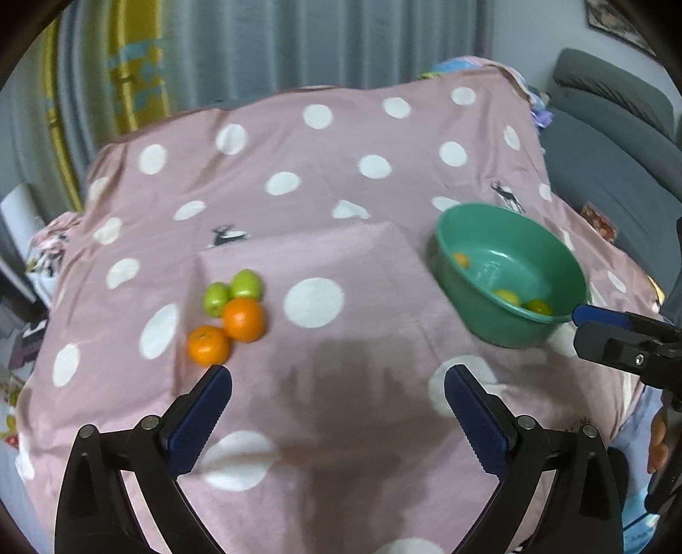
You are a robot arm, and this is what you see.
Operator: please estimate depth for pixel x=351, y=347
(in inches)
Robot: 9.9
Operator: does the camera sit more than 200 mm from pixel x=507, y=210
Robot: Yes
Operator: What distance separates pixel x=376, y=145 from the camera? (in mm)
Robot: 547
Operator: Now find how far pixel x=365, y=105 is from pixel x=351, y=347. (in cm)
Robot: 57.1
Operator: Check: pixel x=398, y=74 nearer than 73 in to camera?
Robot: Yes
